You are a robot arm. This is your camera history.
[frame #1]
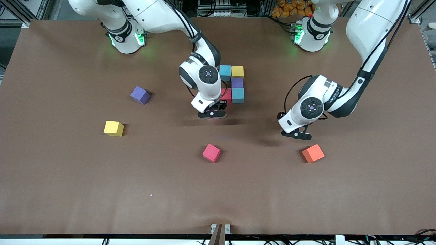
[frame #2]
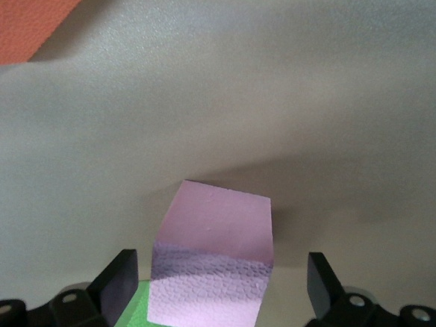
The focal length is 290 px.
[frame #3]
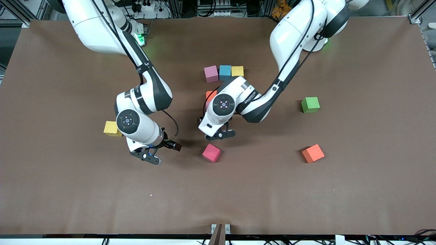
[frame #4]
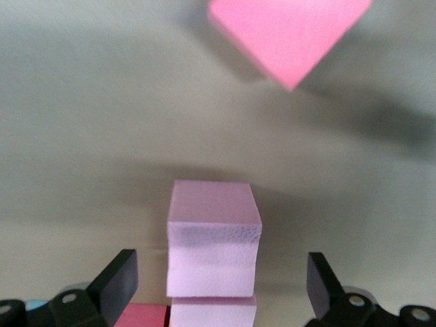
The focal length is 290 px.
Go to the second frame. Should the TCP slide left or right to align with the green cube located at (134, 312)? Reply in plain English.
For the green cube located at (134, 312), it's left.
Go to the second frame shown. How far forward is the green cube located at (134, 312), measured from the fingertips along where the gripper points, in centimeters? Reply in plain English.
4.0 centimetres forward.
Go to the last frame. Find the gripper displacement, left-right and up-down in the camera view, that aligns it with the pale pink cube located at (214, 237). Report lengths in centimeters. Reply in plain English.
Needs 0.6 centimetres to the left and 1.2 centimetres up to point at the pale pink cube located at (214, 237).
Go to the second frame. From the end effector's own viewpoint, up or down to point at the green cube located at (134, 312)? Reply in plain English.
The answer is down.
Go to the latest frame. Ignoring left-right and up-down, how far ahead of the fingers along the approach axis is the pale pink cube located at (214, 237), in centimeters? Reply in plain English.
Approx. 1.5 centimetres.
